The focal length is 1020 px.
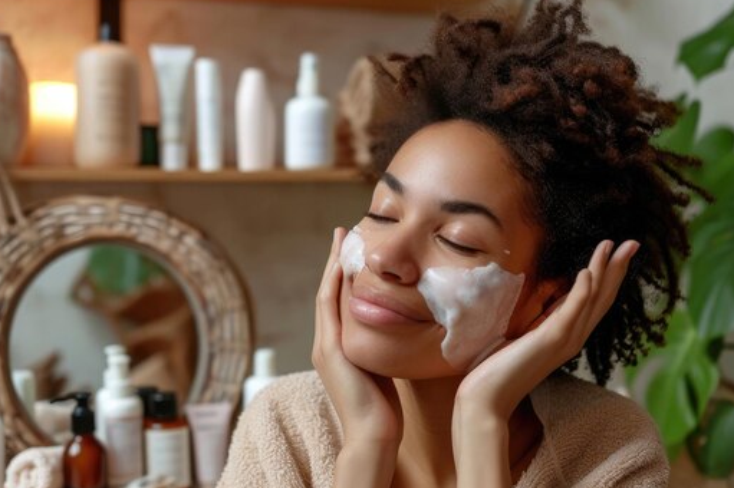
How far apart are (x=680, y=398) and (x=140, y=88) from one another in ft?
3.00

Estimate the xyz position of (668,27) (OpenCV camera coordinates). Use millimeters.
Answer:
(538, -386, 1817)

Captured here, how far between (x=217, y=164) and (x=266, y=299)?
0.91ft

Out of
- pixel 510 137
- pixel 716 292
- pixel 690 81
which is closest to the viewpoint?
pixel 510 137

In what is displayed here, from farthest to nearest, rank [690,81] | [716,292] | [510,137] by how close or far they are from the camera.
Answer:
[690,81] → [716,292] → [510,137]

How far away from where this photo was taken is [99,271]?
1467 mm

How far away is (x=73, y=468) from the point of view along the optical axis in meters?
1.30

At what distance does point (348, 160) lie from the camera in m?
1.58

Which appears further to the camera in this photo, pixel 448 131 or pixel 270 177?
pixel 270 177

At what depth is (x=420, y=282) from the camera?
89 cm

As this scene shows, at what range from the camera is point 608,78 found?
934 millimetres

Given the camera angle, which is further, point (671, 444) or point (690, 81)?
point (690, 81)

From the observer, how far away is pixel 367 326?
902 millimetres

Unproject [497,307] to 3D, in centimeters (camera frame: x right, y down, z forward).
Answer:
(12, 6, 92)

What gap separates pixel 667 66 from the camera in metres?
1.81

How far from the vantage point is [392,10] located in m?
1.69

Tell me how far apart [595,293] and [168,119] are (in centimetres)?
76

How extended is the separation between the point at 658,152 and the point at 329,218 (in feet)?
2.54

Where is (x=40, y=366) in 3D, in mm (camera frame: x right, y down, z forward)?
(-461, 174, 1448)

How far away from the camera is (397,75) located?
3.69 feet

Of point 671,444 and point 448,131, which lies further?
point 671,444

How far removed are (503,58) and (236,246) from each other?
30.3 inches

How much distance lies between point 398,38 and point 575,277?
2.73ft
